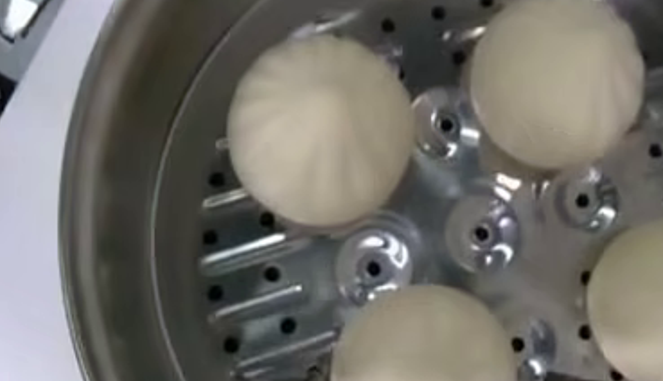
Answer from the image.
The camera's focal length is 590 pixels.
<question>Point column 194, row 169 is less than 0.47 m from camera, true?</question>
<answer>yes</answer>
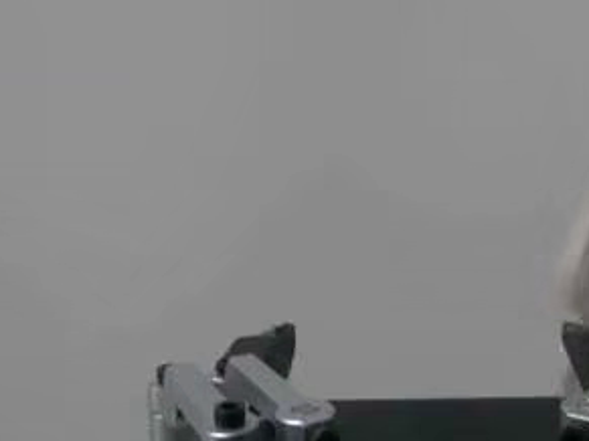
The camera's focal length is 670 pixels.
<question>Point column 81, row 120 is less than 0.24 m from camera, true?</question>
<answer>no</answer>
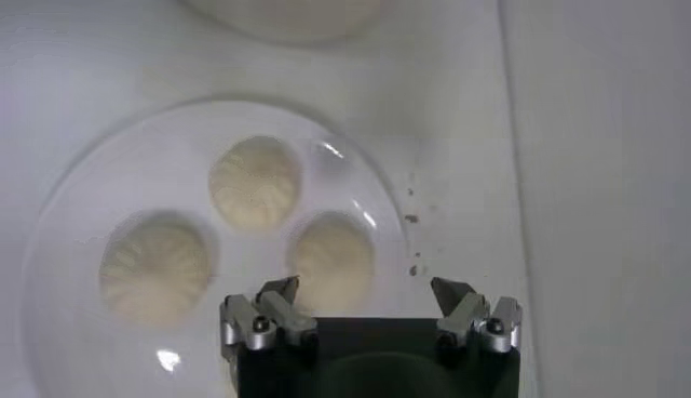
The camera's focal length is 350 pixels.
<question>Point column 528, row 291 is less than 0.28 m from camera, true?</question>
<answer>no</answer>
